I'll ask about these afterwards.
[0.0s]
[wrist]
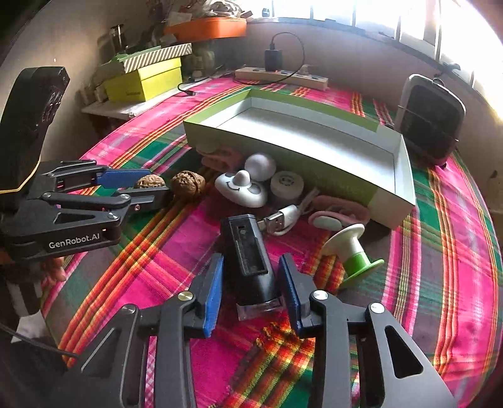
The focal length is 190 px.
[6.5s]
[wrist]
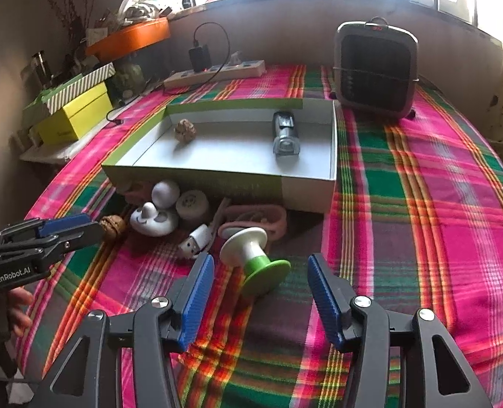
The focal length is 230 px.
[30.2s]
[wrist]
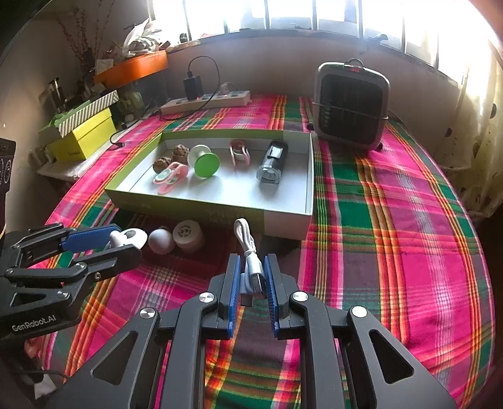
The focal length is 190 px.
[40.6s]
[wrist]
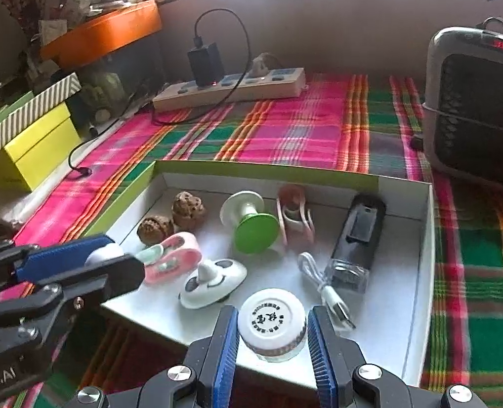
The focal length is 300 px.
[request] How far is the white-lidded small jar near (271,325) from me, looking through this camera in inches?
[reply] 4.2 inches
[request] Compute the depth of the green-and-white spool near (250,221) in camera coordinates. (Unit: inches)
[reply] 7.6 inches
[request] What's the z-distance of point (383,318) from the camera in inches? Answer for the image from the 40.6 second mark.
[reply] 6.0 inches
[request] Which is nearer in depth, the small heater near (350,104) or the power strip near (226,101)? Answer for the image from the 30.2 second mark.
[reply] the small heater
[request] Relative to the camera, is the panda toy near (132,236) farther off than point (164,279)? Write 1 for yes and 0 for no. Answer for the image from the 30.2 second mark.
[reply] 0
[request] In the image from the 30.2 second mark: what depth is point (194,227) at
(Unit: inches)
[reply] 6.5 inches
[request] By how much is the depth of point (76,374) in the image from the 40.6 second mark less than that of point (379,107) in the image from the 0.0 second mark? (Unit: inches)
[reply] 7.7 inches
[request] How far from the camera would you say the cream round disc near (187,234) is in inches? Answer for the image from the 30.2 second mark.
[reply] 6.4 inches
